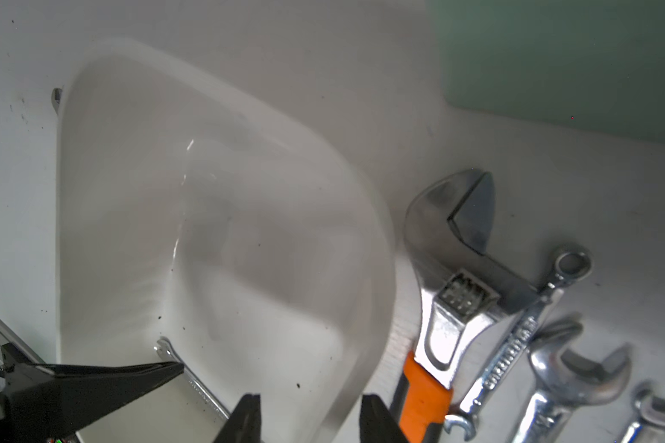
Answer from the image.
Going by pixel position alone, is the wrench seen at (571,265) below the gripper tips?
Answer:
No.
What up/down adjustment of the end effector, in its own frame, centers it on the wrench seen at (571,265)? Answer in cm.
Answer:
Go 3.4 centimetres up.
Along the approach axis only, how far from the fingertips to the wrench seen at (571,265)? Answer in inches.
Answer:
Approx. 1.2 inches.
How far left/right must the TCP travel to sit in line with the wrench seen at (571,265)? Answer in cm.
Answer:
Estimate: 10.0 centimetres to the right.
